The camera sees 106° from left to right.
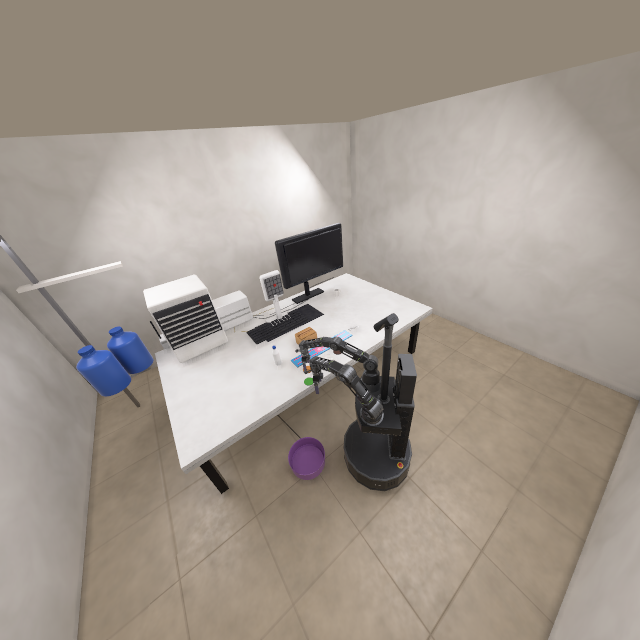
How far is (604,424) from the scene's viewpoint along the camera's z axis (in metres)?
2.332

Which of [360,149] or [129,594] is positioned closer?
[129,594]

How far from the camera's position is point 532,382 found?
9.179 ft

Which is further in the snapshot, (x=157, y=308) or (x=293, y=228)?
(x=293, y=228)

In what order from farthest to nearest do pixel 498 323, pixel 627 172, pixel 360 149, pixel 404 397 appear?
pixel 360 149 → pixel 498 323 → pixel 627 172 → pixel 404 397

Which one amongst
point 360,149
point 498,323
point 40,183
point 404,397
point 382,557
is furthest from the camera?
point 360,149

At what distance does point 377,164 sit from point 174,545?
200.15 inches

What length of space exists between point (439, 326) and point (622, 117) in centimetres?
260.2

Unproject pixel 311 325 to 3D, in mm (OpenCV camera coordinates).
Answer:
(-102, 66, 2890)

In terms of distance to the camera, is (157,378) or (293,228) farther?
(293,228)

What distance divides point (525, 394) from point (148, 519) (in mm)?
3893

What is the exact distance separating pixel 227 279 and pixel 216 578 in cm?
329.8

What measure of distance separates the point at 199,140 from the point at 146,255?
1.540 meters

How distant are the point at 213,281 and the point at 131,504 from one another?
269.7cm

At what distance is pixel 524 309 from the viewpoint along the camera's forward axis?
9.822ft

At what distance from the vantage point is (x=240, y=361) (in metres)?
2.486

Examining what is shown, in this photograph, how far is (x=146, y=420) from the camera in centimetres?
288.8

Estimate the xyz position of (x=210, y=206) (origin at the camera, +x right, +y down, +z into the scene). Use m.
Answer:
(-1.471, -1.524, 3.241)

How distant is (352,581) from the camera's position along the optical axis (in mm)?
1644

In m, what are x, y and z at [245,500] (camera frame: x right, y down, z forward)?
(-0.649, 1.572, 2.101)

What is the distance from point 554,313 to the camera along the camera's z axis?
276.9cm

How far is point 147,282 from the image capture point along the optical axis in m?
3.169

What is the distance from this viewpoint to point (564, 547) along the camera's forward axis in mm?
1678
